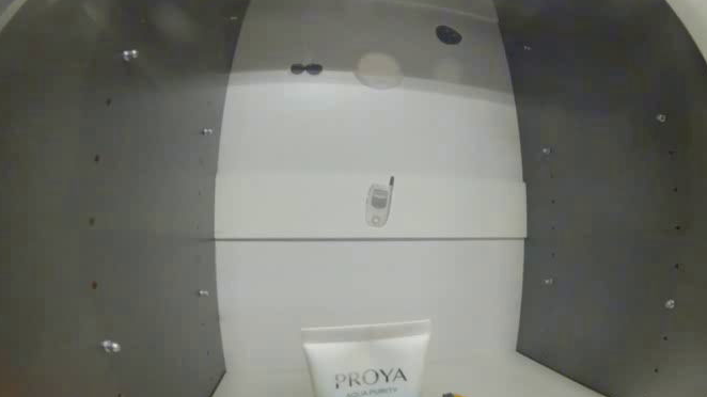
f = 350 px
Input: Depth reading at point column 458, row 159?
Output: 41.2 centimeters
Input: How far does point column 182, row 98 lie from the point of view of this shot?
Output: 25.6 centimeters
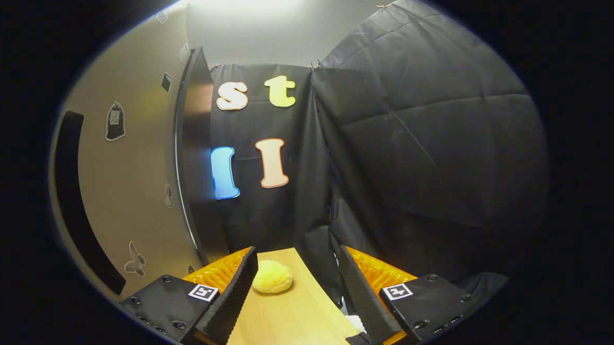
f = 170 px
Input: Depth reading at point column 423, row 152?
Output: 38.6 centimeters
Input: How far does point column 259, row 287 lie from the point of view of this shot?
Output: 41.8 centimeters
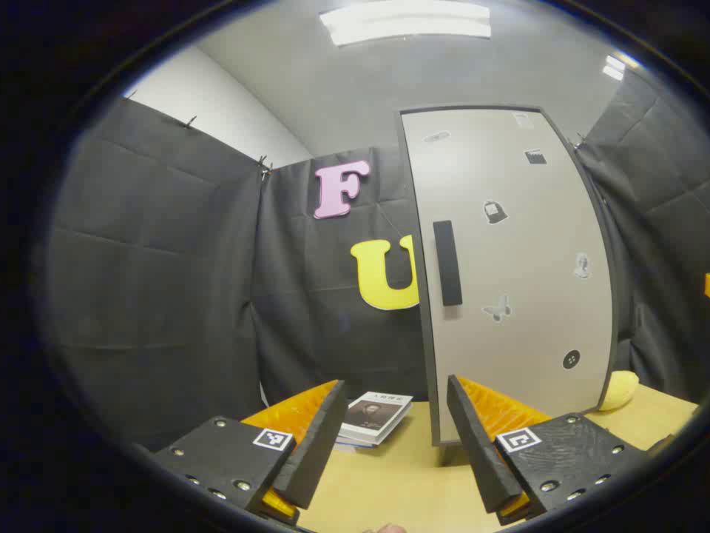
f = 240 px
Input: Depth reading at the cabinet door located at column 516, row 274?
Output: 33.4 centimeters
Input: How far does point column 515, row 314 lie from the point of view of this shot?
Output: 32.4 centimeters
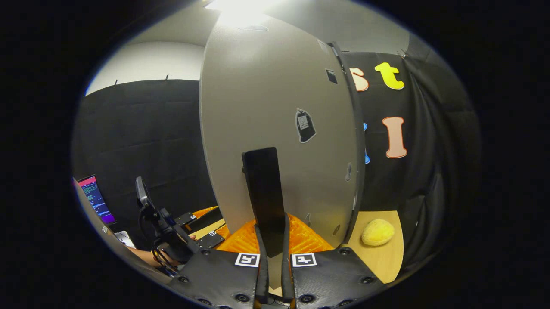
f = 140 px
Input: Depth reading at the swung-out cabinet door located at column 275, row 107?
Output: 14.3 centimeters
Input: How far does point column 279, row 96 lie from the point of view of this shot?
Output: 14.6 centimeters
